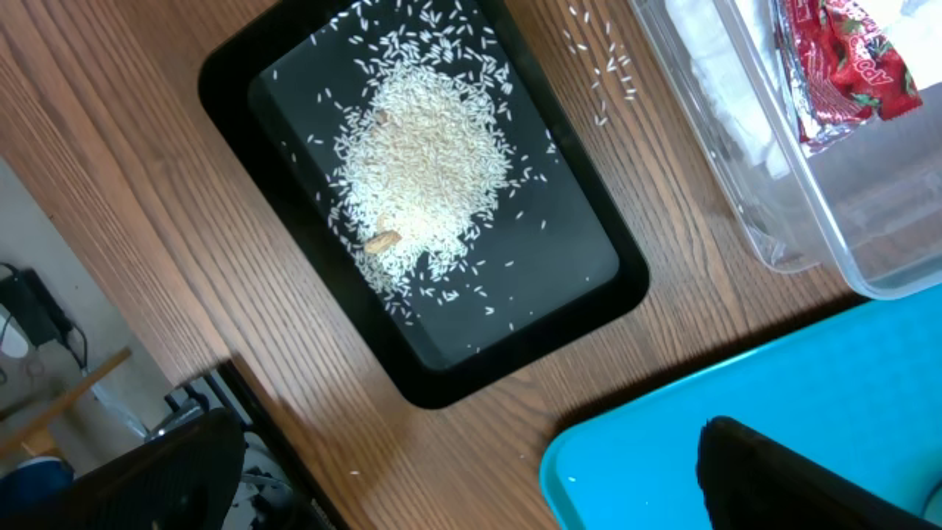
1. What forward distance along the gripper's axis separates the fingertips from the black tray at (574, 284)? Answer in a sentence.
In the gripper's forward direction, the gap from the tips to the black tray at (574, 284) measures 23.5 centimetres.
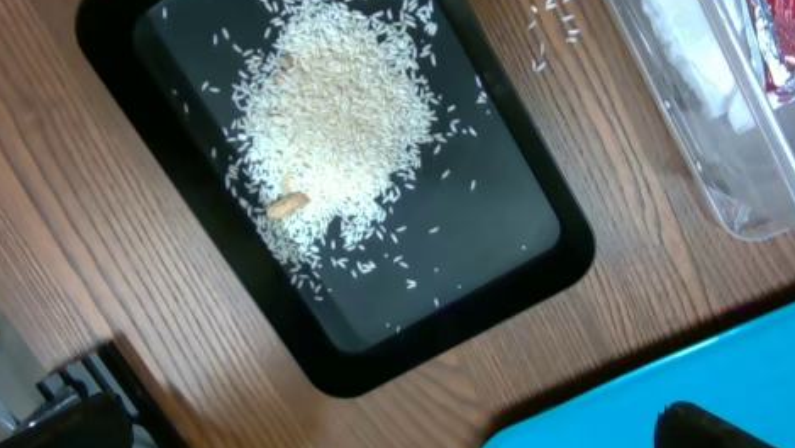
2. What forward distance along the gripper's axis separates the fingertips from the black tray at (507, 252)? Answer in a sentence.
In the gripper's forward direction, the gap from the tips to the black tray at (507, 252) measures 23.5 centimetres.
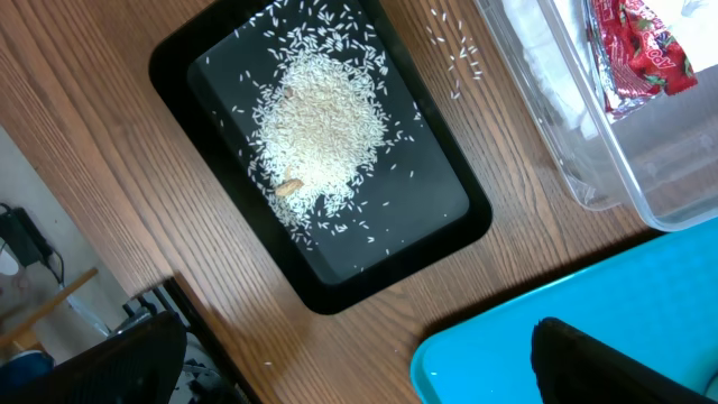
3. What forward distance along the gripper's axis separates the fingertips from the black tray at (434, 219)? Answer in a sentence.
In the gripper's forward direction, the gap from the tips to the black tray at (434, 219) measures 23.5 centimetres.
